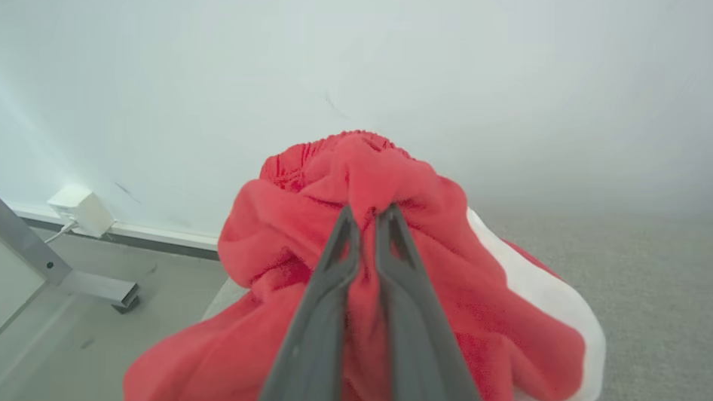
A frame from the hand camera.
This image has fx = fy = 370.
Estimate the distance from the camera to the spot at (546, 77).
33.5 cm
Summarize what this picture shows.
A gripper is over a crumpled red and white piece of fabric, with a pale wall behind it and a small white box with a cable on the left.
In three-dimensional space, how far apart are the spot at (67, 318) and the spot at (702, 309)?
90.7 cm
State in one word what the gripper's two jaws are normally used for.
Grasping
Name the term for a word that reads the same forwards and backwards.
A palindrome
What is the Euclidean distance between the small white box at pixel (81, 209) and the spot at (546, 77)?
83.7 cm
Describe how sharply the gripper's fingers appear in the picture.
Blurry and out of focus
